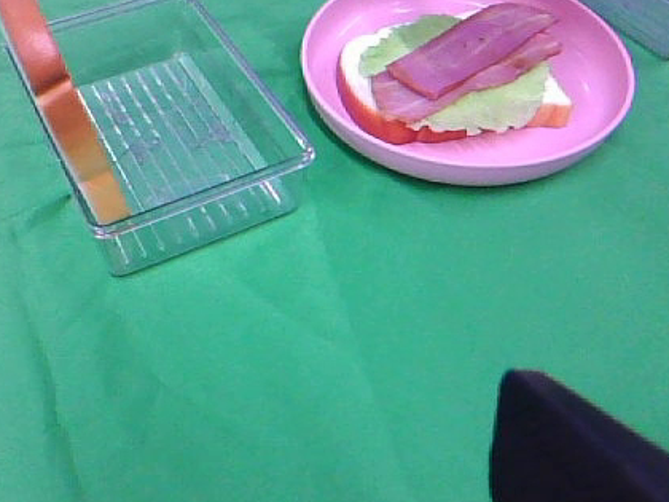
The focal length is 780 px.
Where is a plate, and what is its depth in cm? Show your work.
Position in the image: (593, 67)
Opposite edges: (302, 60), (633, 93)
Span in the image = √((633 − 302)² + (93 − 60)²) = 333 px
Actual span ≈ 20.7 cm
Distance from the camera = focal length × actual span ÷ span in the image = 780 × 20.7 ÷ 333 = 48.5 cm
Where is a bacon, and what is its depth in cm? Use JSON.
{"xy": [491, 34], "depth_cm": 51.3}
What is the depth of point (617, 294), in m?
0.43
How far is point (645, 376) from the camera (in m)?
0.40
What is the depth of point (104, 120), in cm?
53.3
